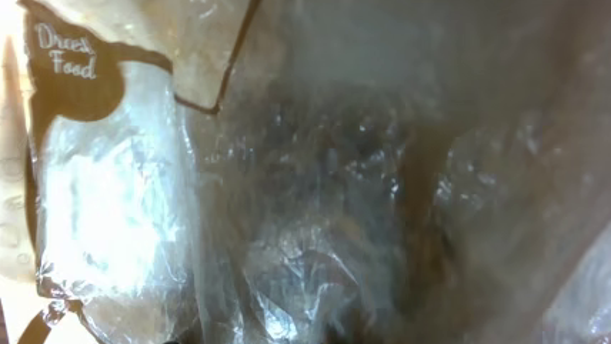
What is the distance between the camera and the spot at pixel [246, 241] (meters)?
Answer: 0.103 m
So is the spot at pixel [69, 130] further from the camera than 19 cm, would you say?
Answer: no
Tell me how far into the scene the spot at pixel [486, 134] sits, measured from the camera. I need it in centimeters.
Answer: 10.0 cm
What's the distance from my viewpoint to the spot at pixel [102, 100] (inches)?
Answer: 4.4 in
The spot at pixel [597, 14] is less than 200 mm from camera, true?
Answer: yes
